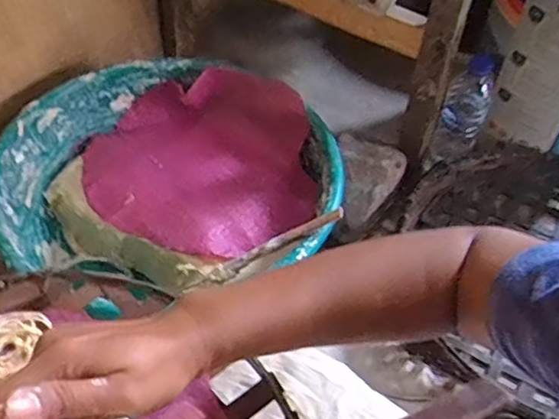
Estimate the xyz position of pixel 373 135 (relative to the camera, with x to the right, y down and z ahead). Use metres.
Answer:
(0.168, -0.132, 1.097)

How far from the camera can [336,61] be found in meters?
1.182

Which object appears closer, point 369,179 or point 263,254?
point 263,254

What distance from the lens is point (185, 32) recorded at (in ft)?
3.696

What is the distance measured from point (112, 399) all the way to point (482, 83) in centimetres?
75.4

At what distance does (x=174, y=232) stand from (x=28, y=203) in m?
0.207

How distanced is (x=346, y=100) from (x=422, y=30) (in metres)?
0.316

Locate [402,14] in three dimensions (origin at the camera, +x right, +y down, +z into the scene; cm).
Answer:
(17.1, -27.1, 84.9)

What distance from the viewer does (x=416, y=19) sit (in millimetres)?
841

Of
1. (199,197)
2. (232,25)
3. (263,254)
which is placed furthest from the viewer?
(232,25)

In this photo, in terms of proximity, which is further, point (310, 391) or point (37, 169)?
point (37, 169)

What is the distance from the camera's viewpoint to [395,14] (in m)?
0.843

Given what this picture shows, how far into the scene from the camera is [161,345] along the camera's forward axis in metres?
0.358

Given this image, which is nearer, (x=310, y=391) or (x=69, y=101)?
(x=310, y=391)

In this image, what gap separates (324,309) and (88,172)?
0.561 meters

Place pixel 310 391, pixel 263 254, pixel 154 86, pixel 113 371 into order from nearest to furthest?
pixel 113 371, pixel 310 391, pixel 263 254, pixel 154 86

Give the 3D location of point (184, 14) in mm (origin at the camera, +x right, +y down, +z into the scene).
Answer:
(-170, -349, 1111)

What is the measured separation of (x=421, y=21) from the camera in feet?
2.731

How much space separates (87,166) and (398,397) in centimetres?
52.7

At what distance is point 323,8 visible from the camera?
0.888m

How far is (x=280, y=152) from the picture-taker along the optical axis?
0.872 m

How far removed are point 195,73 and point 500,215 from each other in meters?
0.535

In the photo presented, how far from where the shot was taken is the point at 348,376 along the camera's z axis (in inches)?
25.01
